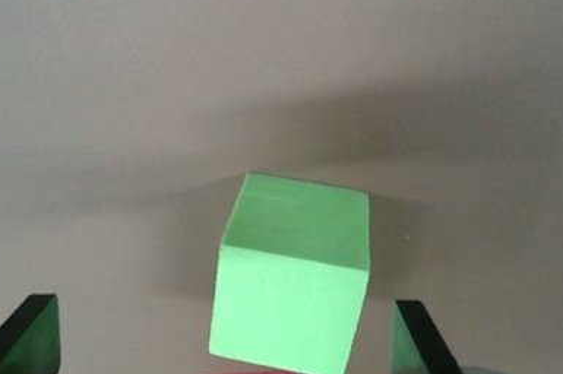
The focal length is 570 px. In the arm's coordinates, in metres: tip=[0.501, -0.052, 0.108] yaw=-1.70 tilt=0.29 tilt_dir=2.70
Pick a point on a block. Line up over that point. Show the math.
Block: at (294, 254)
Going straight down, the gripper lands at: (261, 159)
Gap right in the image ≈ 0.018 m
Gap up in the image ≈ -0.015 m
Image right, in the arm's axes = (cos(yaw), sin(yaw)) = (cos(-1.70), sin(-1.70)) = (-0.129, -0.992)
Image up, in the arm's axes = (-sin(yaw), cos(yaw)) = (0.992, -0.129)
Move = gap right · image right + gap up · image up = 0.018 · (-0.129, -0.992) + (-0.015) · (0.992, -0.129) = (-0.017, -0.016) m
New position = tip + move = (0.501, -0.052) + (-0.017, -0.016) = (0.484, -0.068) m
Length of the move = √((-0.017)² + (-0.016)²) = 0.023 m
Lined up already (within 0.02 m)? 0.023 ≥ 0.02, so no
